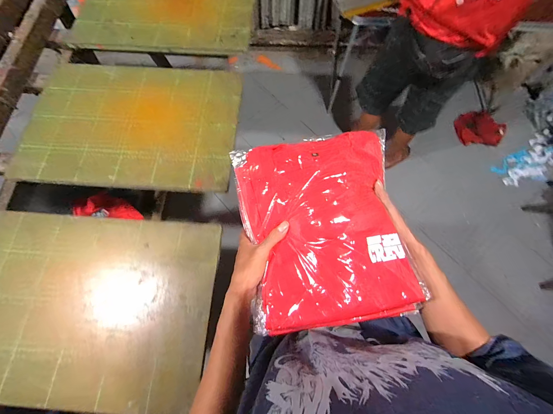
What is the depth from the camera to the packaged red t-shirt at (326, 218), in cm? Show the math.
Edge pixels: (312, 139), (342, 325)
Real size across the view ≈ 30.2 cm
Size in the image = sqrt((342 - 312)^2 + (325 - 139)^2) = 188 px
Focal length ≈ 260 px
Depth = focal length * real size / size in the image = 260 * 30.2 / 188 = 41.8 cm
